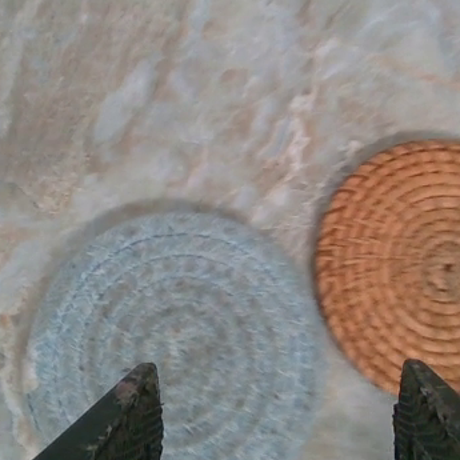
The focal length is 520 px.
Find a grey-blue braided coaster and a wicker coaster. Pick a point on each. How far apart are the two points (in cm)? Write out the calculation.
Grey-blue braided coaster: at (188, 294), depth: about 18.7 cm
Wicker coaster: at (438, 260), depth: about 21.0 cm
Offset in the image plane: about 9.7 cm
Depth offset = 21.0 - 18.7 = 2.3 cm
Distance = sqrt(offset in the image plane^2 + depth offset^2) = sqrt(9.7^2 + 2.3^2) = 10.0 cm
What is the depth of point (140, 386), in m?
0.08
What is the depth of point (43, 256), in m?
0.18
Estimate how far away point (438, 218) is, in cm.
21.2
